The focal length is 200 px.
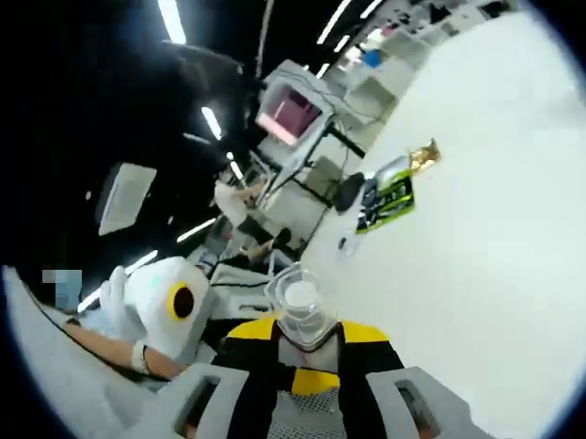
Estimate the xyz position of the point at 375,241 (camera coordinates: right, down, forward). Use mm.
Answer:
(113, 29, 254)

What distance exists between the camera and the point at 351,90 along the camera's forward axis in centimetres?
273.6

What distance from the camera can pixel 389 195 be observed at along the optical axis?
0.905 feet

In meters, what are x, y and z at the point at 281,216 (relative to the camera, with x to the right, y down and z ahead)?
(-0.099, -0.025, 1.760)

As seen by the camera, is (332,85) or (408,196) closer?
(408,196)

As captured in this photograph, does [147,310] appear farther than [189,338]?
No

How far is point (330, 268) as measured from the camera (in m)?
0.321

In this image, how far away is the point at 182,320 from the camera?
0.347ft

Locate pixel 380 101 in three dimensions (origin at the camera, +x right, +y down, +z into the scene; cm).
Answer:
(144.9, -205.9, 272.6)

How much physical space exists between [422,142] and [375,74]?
267.8 cm

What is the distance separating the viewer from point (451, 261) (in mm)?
133

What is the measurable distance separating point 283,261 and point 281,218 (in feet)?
1.569

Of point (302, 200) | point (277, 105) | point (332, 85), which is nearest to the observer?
point (277, 105)

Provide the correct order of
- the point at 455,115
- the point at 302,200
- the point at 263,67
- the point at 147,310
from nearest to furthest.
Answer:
the point at 147,310 → the point at 455,115 → the point at 302,200 → the point at 263,67

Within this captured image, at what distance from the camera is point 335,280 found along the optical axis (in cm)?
28.5

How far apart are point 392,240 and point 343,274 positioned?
9.1 centimetres

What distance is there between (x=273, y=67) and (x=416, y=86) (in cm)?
460.5

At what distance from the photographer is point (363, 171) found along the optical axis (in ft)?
1.403

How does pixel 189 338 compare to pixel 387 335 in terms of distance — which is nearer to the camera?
pixel 189 338

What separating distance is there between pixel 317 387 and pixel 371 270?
0.162 metres

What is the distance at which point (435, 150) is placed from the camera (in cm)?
22.6

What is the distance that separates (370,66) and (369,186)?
9.280 feet

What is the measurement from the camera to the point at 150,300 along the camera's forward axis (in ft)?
0.301
